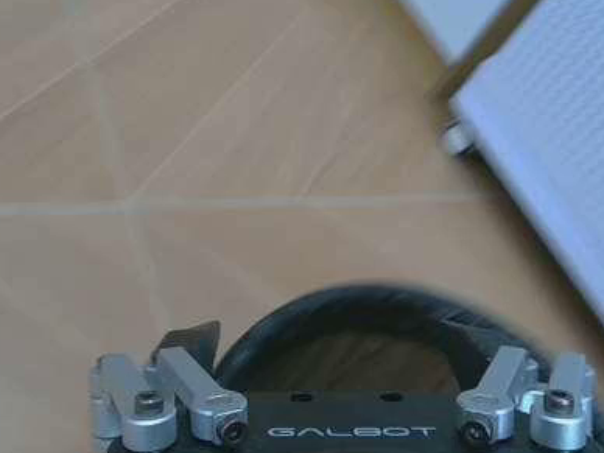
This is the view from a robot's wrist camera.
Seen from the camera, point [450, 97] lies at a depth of 97.3 cm.
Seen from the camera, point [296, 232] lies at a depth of 66.2 cm.
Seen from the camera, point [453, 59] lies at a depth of 92.9 cm.
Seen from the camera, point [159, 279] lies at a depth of 54.8 cm.
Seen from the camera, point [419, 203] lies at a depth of 79.8 cm.
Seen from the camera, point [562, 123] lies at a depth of 75.7 cm.
